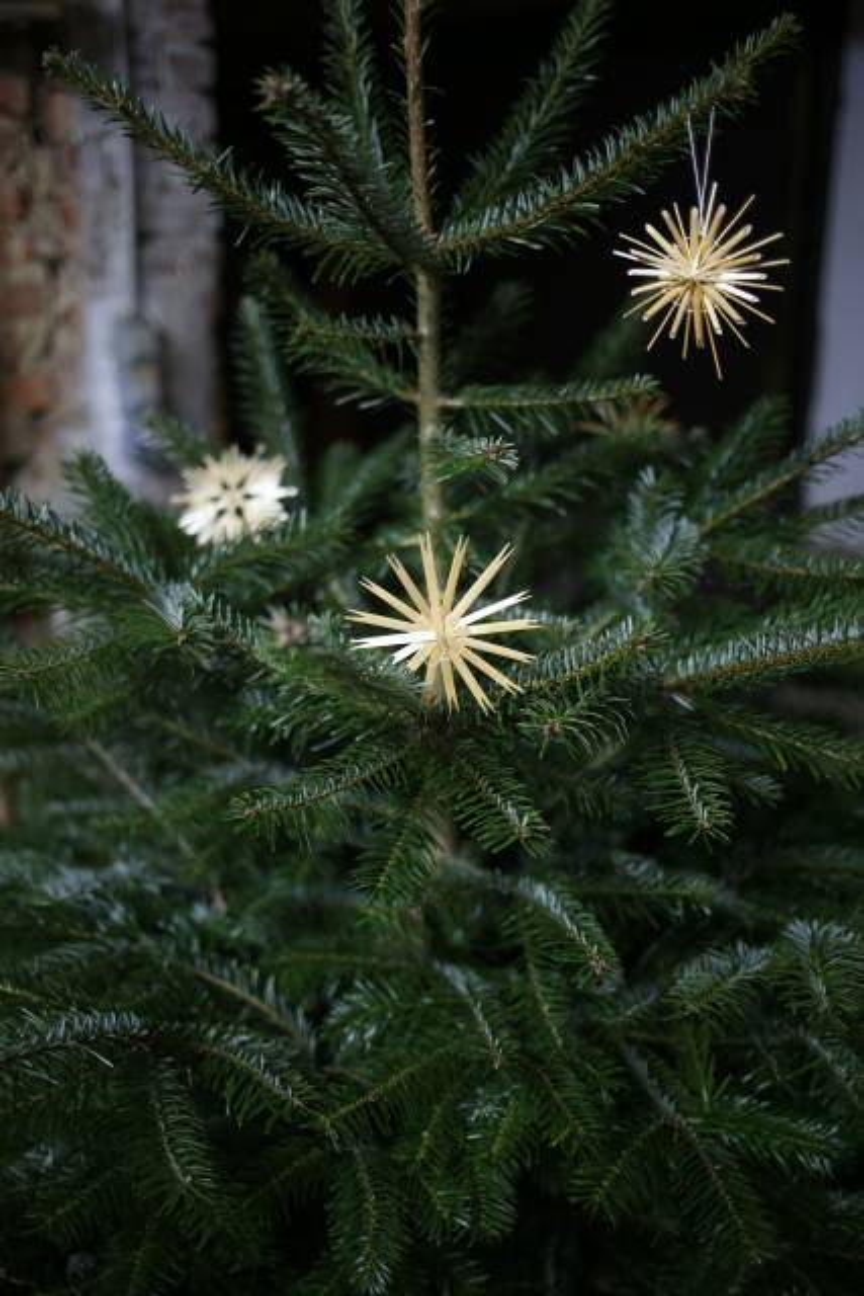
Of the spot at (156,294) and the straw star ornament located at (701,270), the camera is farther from the spot at (156,294).
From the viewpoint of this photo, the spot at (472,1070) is 72.1 centimetres away.
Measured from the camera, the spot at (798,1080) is 75.2 centimetres away.
